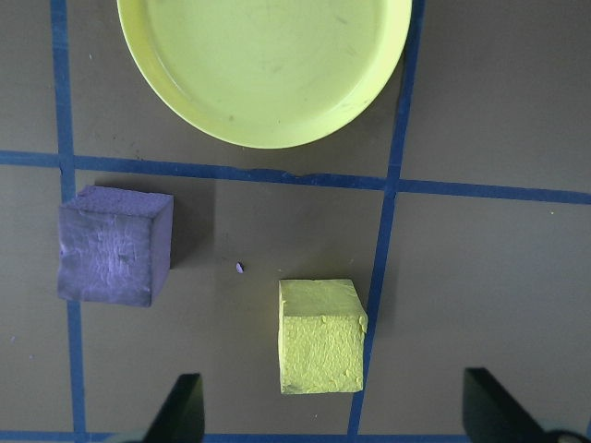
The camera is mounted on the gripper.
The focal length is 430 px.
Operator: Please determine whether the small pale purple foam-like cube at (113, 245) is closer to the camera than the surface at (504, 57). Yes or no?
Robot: yes
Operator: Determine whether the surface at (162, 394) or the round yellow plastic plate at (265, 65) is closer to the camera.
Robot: The nearer one is the round yellow plastic plate at (265, 65).
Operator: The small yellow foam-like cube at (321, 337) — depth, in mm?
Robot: Looks like 291 mm.
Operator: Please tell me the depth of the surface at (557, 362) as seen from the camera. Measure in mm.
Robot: I'd estimate 391 mm.
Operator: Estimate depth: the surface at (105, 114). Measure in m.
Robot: It's about 0.297 m away.
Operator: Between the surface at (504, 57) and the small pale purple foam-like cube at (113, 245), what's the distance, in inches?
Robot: Roughly 11.8 in in a straight line.
